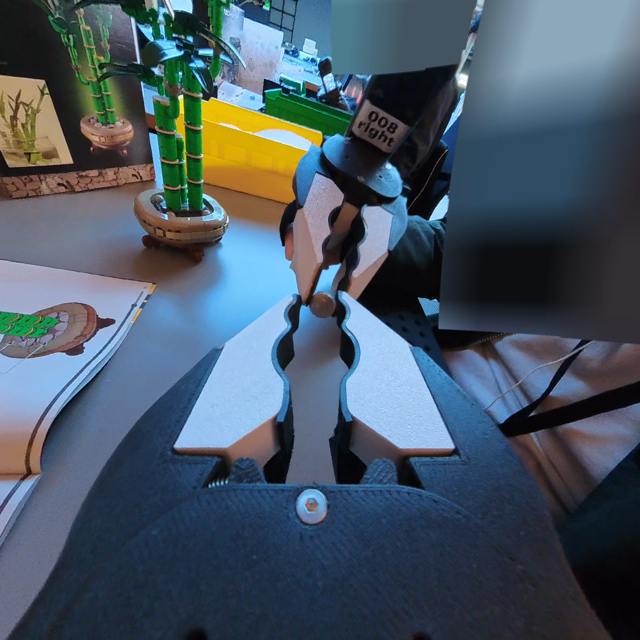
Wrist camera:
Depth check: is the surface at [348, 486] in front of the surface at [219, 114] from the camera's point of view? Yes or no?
yes
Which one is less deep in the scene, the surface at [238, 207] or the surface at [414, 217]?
the surface at [414, 217]
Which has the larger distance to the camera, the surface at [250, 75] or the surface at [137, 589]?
the surface at [250, 75]
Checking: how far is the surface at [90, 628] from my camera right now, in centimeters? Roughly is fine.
approximately 4 cm
